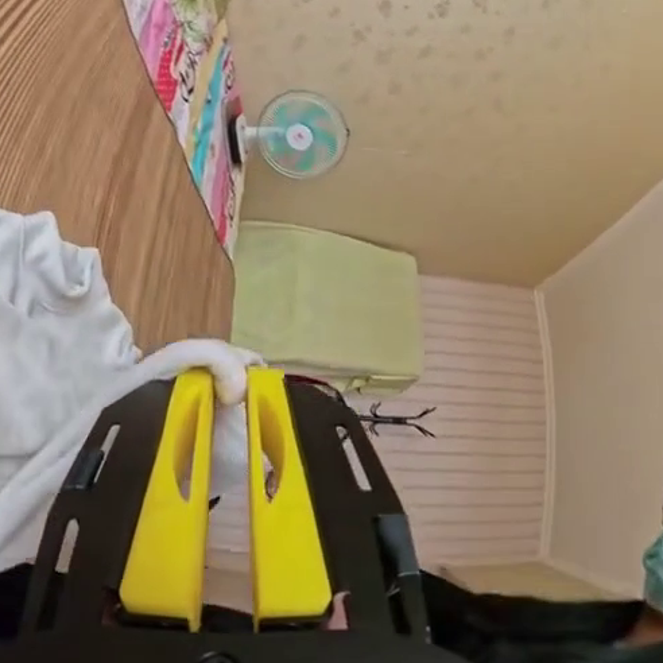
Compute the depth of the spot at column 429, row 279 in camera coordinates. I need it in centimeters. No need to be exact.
The spot at column 429, row 279 sits about 293 centimetres away.
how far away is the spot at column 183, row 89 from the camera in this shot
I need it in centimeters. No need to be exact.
Somewhere near 80 centimetres.
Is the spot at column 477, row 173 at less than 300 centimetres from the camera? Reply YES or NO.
YES
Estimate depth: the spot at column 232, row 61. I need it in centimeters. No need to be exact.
I'd estimate 124 centimetres.
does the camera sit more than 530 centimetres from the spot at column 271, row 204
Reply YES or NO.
NO
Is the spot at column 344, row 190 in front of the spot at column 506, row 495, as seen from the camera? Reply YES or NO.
YES
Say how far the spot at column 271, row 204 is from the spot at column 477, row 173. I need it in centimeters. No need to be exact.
116 centimetres
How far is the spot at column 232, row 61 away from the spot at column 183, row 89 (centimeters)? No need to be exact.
Somewhere around 62 centimetres.
